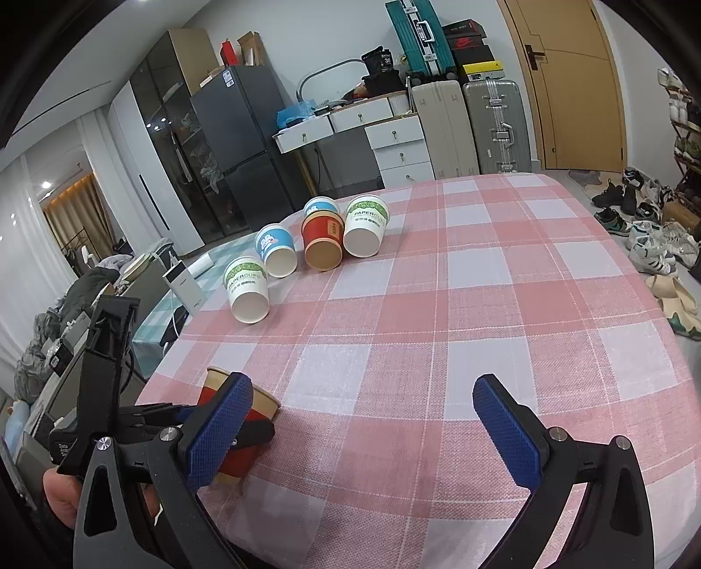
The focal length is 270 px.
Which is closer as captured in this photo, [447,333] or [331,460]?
[331,460]

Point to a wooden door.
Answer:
[570,88]

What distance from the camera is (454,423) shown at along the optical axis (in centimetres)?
17.3

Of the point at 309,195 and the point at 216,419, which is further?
the point at 309,195

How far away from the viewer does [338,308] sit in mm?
319

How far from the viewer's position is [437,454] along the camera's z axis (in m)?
0.160

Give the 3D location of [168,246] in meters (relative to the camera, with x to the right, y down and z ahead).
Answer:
(-1.233, -0.355, 1.364)

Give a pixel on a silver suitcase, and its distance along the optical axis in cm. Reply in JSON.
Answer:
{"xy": [495, 127], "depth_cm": 120.5}

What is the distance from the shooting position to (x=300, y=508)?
0.151 metres

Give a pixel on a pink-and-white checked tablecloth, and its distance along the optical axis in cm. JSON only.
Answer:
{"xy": [482, 285], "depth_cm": 27.1}

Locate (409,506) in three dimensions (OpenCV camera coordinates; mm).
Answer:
(31, 133, 136)

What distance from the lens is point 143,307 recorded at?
0.864m

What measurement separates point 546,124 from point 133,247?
13.830ft

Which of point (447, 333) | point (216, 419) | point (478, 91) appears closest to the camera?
point (216, 419)

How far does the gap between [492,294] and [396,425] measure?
0.538 feet

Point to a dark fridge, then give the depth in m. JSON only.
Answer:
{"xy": [237, 145], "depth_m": 1.616}

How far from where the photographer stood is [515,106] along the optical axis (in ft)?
3.510

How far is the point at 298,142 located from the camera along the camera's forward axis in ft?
5.092

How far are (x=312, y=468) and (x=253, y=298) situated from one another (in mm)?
227

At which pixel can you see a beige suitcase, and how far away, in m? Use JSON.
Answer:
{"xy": [438, 127], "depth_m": 1.330}

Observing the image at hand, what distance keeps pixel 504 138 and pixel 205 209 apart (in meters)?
2.578

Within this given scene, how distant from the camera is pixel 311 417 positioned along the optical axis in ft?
0.705
